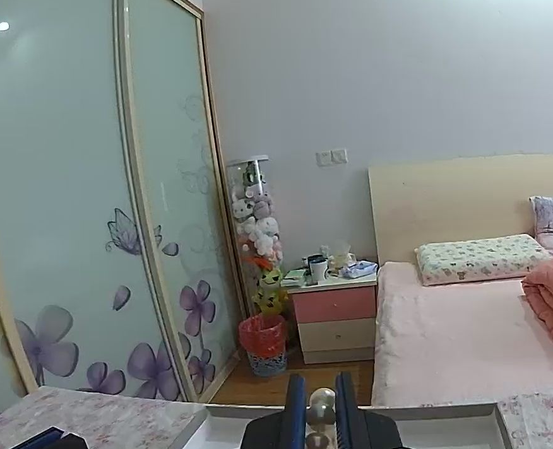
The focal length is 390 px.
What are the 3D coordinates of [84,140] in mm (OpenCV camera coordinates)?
(-727, -340, 1333)

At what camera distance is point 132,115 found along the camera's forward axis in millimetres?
1570

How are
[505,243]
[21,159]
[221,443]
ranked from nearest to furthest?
[221,443] < [21,159] < [505,243]

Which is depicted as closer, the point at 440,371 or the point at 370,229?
the point at 440,371

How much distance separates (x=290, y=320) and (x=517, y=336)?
1.339 meters

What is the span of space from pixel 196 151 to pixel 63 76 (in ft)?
3.347

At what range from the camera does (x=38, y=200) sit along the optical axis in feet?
3.584

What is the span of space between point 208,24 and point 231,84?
492 mm

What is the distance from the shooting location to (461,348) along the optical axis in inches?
42.04

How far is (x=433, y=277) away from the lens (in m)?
1.659

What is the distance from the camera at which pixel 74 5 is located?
49.00 inches

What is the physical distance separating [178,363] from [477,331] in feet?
4.169

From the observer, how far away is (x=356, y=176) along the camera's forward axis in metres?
2.210

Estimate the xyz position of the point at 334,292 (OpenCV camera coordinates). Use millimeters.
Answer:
(294, 347, 1950)

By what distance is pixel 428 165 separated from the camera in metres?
2.032

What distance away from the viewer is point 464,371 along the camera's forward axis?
3.085ft

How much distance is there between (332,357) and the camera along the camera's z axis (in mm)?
1996

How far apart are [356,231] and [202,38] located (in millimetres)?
1603

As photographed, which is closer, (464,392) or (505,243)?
(464,392)

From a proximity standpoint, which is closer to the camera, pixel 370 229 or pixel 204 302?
pixel 204 302

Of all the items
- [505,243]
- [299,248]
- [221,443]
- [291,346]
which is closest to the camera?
[221,443]

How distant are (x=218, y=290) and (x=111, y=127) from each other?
111.3cm

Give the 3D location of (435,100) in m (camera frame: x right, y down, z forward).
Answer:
(0.880, -0.742, 2.033)
